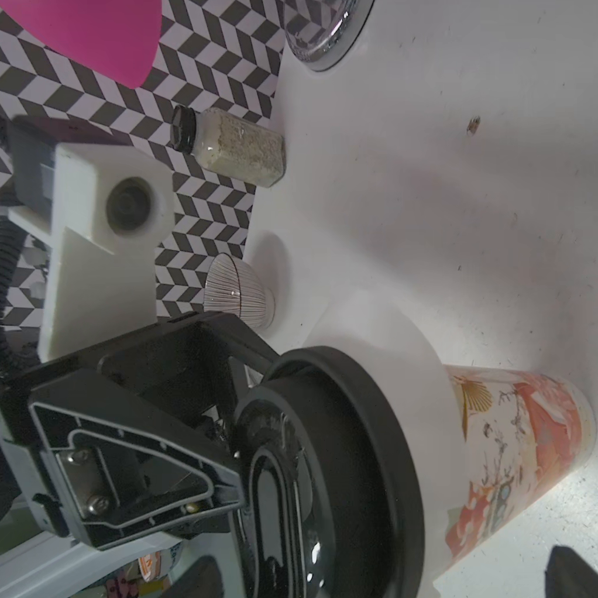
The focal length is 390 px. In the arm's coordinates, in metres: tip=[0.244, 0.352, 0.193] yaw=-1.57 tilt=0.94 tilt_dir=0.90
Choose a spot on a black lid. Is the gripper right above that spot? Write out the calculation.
Black lid: at (351, 471)
Spot straight below the gripper: (366, 570)
Error right in the image: about -0.003 m
Error up in the image: about 0.023 m
Image right, in the arm's axes = (cos(yaw), sin(yaw)) = (cos(-1.57), sin(-1.57)) = (0.001, -1.000)
Image up, in the arm's axes = (-sin(yaw), cos(yaw)) = (1.000, 0.001)
Move = error right * image right + error up * image up = -0.003 * (0.001, -1.000) + 0.023 * (1.000, 0.001) = (0.023, 0.003) m
Target = tip + move = (0.244, 0.352) + (0.023, 0.003) = (0.267, 0.355) m
Length of the move = sqrt(0.023^2 + 0.003^2) = 0.023 m
Lined up (within 0.02 m)? 0.023 >= 0.02, so no
